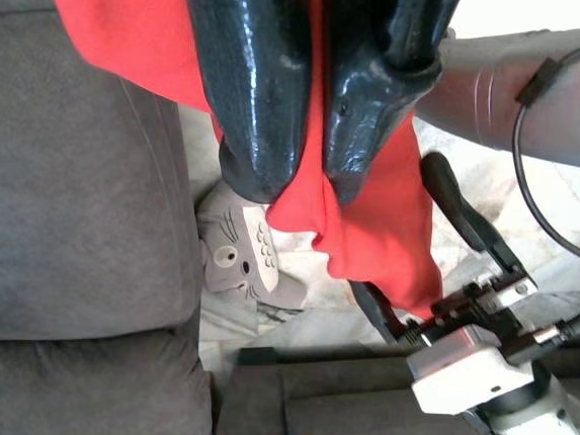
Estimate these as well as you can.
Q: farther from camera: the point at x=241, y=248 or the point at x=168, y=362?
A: The point at x=241, y=248
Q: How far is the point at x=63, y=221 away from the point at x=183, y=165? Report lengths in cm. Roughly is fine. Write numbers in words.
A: Nineteen centimetres
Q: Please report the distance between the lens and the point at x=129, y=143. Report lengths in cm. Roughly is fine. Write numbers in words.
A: Forty-seven centimetres
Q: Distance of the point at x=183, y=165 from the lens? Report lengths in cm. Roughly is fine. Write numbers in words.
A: Sixty-one centimetres
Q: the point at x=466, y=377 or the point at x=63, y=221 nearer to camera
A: The point at x=466, y=377
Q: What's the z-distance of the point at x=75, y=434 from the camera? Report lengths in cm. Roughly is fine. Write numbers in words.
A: Sixty-one centimetres
